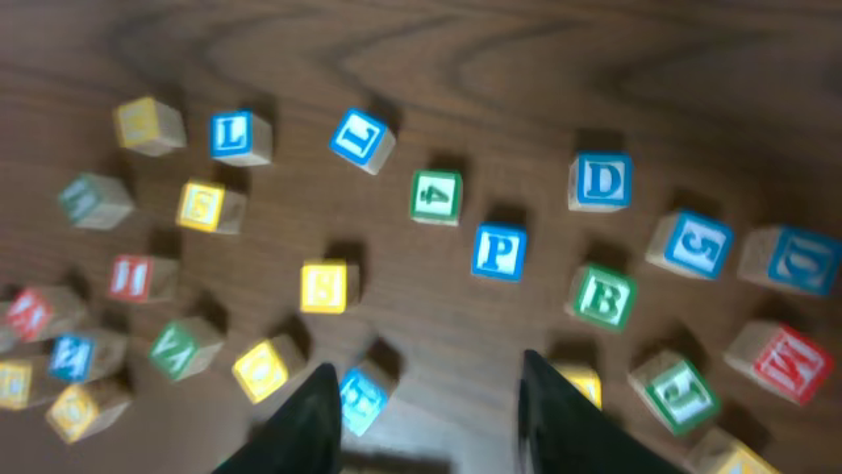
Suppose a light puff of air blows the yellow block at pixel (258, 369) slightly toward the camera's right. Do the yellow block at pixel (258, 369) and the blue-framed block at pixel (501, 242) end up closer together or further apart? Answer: closer together
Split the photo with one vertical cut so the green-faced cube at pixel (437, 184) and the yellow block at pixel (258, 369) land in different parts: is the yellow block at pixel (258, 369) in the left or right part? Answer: left
